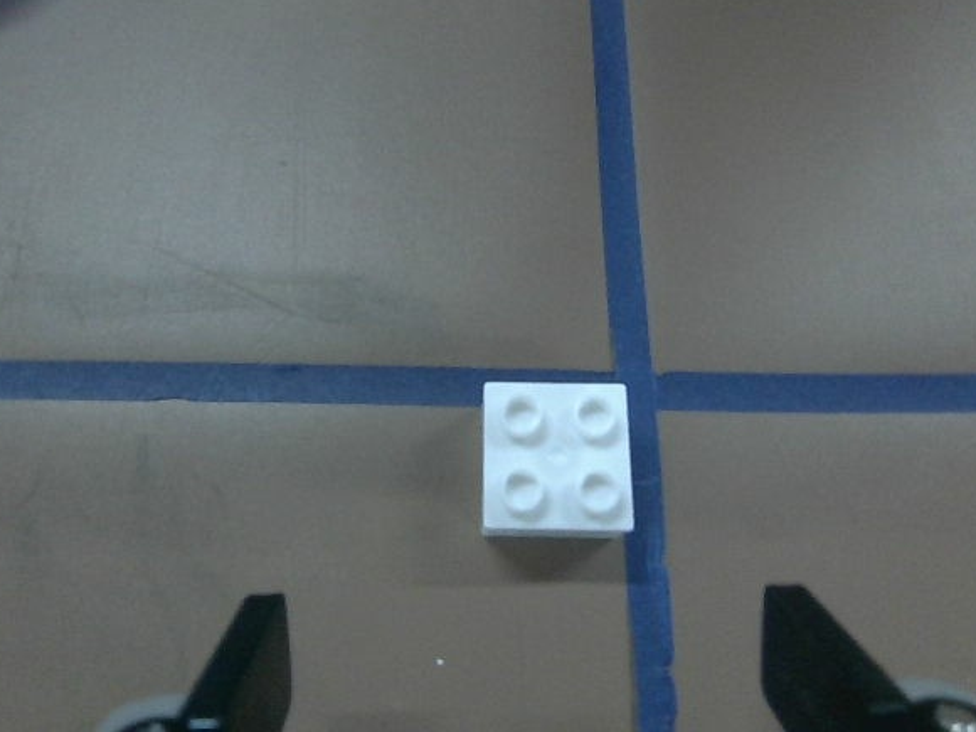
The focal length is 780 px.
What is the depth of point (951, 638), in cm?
17.6
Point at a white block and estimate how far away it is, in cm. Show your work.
Pixel: (554, 453)
Endpoints: (558, 384), (558, 535)
Apparent size = 535 − 384 = 151 px
True size ≈ 3.2 cm
Depth = focal length × true size ÷ apparent size = 780 × 3.2 ÷ 151 = 16.5 cm
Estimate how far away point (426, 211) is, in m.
0.21
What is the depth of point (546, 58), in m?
0.23
